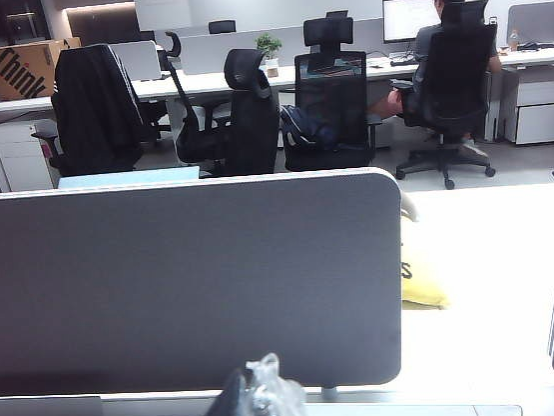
| sensor-to-point (x=435, y=281) distance | 0.82m |
| camera-to-point (x=69, y=168) distance | 3.12m |
| range to point (x=550, y=53) | 3.65m |
| farther from camera (point (x=92, y=307) vs point (x=507, y=114)) | Point (x=507, y=114) |
| point (x=368, y=194) depth value | 0.53m |
